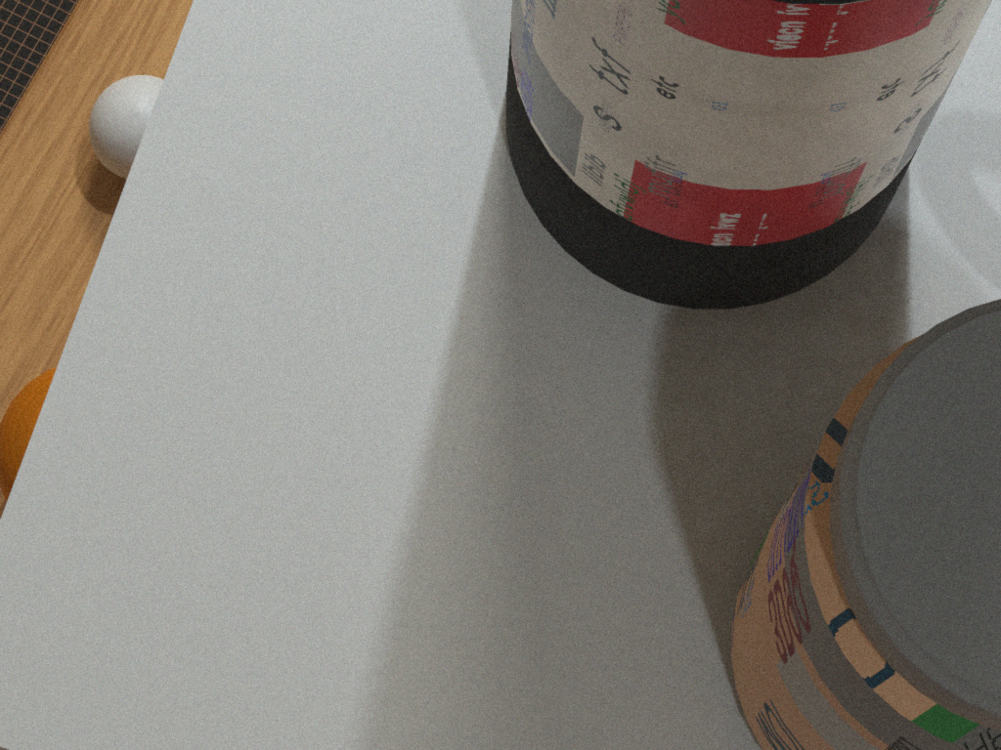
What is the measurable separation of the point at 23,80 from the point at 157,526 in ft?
4.422

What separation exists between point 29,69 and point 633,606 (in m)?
1.372

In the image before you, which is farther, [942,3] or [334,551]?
[334,551]

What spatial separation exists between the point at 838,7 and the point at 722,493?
0.503 ft

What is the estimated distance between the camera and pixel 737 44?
0.409 meters

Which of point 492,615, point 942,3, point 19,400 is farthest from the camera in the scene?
point 19,400

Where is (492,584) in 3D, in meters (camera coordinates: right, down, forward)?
(-0.001, 0.038, 0.523)

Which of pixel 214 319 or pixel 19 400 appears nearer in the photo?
pixel 214 319

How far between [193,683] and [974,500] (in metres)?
0.174

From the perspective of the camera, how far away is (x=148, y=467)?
0.527 meters

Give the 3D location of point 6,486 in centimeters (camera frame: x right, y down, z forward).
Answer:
(-17.4, 4.0, 102.8)

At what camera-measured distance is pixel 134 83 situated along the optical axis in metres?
1.076

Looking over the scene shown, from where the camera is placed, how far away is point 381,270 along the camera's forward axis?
21.16 inches

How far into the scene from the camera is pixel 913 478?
0.396 meters

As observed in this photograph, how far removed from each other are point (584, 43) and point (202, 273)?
121mm

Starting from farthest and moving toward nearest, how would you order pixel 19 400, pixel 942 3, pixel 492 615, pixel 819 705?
pixel 19 400 → pixel 492 615 → pixel 819 705 → pixel 942 3

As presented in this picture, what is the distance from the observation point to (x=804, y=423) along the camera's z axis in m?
0.532

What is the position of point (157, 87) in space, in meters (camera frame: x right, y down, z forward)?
(-0.127, -0.106, 1.077)

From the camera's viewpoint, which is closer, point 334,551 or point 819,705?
point 819,705

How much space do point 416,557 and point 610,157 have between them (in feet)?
0.295

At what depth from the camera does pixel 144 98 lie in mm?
1071

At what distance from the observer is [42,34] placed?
184.2 cm

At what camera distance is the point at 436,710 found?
0.517 m
